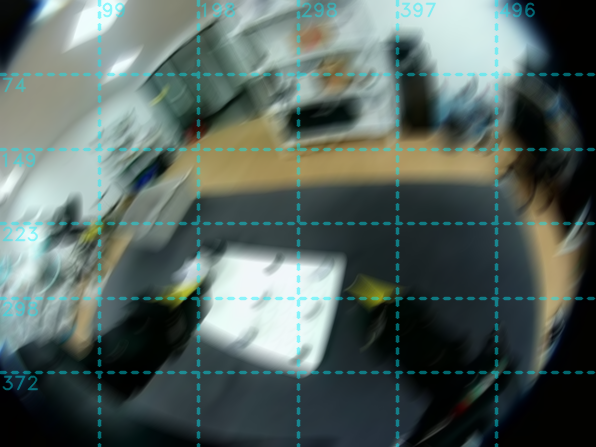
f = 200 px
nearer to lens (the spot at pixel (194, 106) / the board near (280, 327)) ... the board near (280, 327)
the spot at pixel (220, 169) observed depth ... 2.458 meters
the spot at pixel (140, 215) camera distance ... 0.649 meters
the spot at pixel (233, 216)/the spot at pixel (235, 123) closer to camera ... the spot at pixel (233, 216)
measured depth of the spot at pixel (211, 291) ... 0.316 meters
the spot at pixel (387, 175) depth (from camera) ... 1.359 meters
